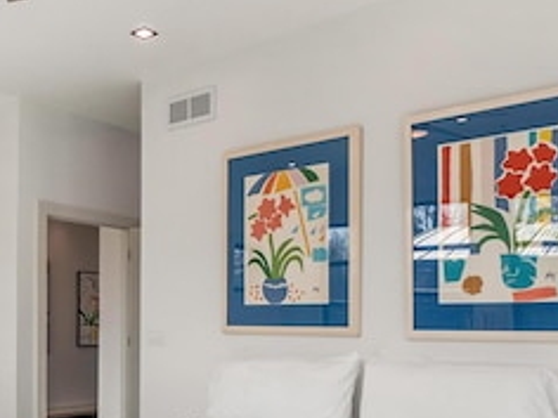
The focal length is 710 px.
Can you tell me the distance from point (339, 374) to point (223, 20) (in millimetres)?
1963

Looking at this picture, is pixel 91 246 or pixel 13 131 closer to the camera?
pixel 13 131

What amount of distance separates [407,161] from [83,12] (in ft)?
5.98

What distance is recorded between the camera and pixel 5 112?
5.19m

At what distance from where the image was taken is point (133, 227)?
5911mm

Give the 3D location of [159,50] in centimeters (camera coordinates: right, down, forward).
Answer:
(-73, -92, 431)

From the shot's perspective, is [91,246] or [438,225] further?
[91,246]

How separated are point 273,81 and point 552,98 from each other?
1.49 metres

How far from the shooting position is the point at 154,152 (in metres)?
4.58

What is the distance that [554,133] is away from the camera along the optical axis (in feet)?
10.8

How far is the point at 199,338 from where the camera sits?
4.18 metres

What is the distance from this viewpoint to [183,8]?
3.76 m

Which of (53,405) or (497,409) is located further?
(53,405)

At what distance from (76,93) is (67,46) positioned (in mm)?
861

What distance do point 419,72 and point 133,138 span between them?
2985 mm

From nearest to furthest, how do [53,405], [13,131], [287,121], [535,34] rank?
[535,34] < [287,121] < [13,131] < [53,405]

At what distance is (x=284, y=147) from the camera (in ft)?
13.2

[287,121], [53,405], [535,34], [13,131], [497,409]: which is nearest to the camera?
[497,409]

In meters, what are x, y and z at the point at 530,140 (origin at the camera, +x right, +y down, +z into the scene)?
(1.05, -0.27, 3.32)

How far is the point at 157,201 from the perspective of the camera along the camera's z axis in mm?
4503

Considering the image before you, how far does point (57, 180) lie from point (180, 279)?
159 centimetres

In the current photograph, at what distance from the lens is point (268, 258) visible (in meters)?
3.99

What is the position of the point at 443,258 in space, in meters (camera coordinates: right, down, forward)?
(0.74, 0.25, 3.45)
